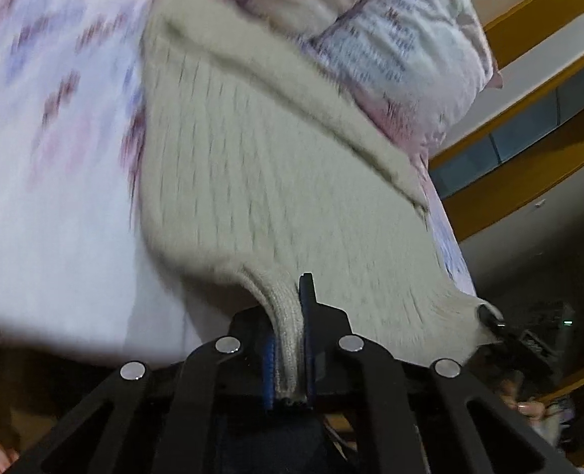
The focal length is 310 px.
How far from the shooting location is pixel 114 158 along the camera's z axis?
0.138 metres

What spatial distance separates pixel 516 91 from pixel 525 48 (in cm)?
18.2

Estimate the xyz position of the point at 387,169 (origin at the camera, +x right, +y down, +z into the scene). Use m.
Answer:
(0.144, -0.099, 0.440)

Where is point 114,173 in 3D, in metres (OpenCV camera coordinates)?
(-0.090, -0.030, 0.136)

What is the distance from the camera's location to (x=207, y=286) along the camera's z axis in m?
0.151

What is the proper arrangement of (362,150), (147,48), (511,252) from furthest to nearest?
(511,252)
(362,150)
(147,48)

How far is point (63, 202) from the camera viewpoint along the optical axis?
0.109 meters

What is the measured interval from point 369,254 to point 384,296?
0.043 meters

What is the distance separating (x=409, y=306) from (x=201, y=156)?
0.248 metres

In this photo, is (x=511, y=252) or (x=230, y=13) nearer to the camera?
(x=230, y=13)

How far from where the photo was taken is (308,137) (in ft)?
0.994

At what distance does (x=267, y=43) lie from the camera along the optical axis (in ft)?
1.151

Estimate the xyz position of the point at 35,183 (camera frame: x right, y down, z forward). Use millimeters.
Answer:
(-113, -20, 100)

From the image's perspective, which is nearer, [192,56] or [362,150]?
[192,56]

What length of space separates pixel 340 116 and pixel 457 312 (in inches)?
11.99

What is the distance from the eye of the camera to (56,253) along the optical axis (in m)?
0.100

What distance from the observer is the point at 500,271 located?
2742 millimetres

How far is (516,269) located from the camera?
9.339 ft

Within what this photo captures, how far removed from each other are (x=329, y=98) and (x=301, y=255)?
1.002 ft

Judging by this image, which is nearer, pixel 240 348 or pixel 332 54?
pixel 240 348

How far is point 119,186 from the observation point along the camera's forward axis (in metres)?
0.136

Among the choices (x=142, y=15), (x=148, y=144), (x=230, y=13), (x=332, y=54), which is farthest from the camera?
(x=332, y=54)

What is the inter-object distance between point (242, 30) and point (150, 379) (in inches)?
14.68
